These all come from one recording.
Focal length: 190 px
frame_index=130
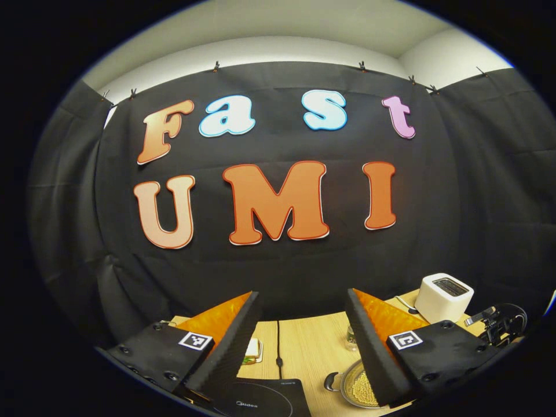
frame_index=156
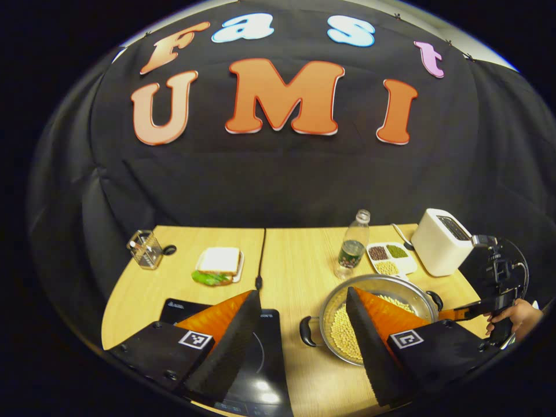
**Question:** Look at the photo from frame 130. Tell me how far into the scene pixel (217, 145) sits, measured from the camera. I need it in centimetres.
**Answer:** around 66.0 centimetres

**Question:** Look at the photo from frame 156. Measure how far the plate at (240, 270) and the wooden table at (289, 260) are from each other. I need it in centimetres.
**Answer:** around 15.5 centimetres

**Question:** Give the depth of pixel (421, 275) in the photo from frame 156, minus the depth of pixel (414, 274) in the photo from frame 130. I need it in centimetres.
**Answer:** -28.6 centimetres

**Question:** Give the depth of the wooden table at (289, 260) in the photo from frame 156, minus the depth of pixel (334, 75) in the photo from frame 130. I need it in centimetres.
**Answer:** -8.7 centimetres

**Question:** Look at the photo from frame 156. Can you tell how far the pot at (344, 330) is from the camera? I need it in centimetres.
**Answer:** around 28.3 centimetres

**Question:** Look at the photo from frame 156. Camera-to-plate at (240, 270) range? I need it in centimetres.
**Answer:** around 50.3 centimetres

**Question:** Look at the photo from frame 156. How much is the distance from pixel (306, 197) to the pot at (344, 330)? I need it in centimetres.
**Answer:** around 55.2 centimetres

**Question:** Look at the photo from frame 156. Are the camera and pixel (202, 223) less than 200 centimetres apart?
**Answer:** yes

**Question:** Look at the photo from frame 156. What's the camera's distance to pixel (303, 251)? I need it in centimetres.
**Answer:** around 58.9 centimetres

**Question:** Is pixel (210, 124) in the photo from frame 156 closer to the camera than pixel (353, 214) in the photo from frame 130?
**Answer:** yes

